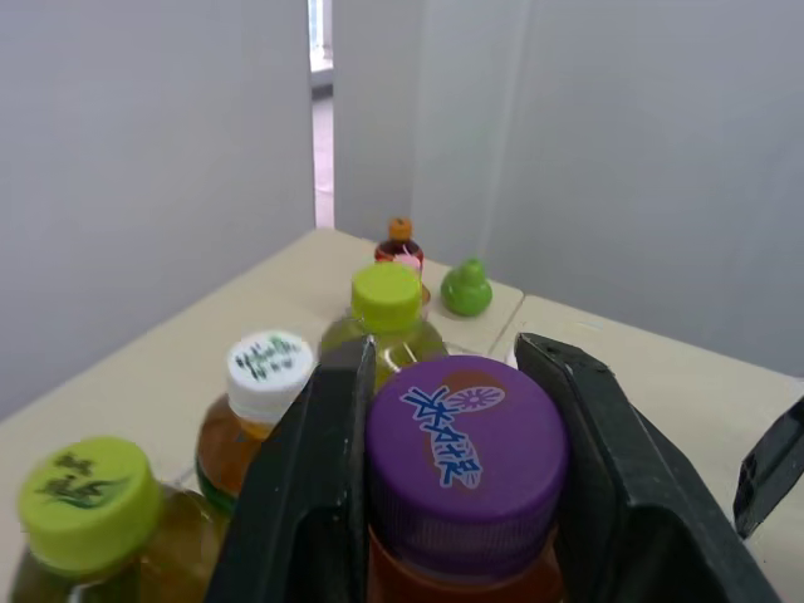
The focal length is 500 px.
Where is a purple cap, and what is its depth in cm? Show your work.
Position in the image: (467, 439)
Opposite edges: (467, 356), (467, 575)
Apparent span = 575 − 356 = 219 px
Real span ≈ 3.3 cm
Distance = focal length × real span ÷ apparent span = 500 × 3.3 ÷ 219 = 7.5 cm
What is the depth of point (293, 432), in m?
0.064
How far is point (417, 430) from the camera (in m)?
0.073
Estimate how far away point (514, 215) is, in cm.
94.2
